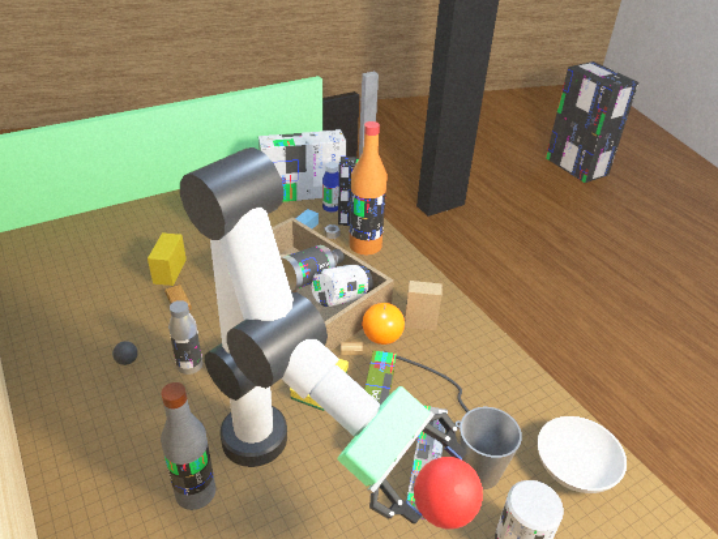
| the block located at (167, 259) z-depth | 1.3 meters |
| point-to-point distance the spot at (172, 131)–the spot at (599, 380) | 1.7 meters |
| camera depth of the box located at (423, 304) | 1.2 meters |
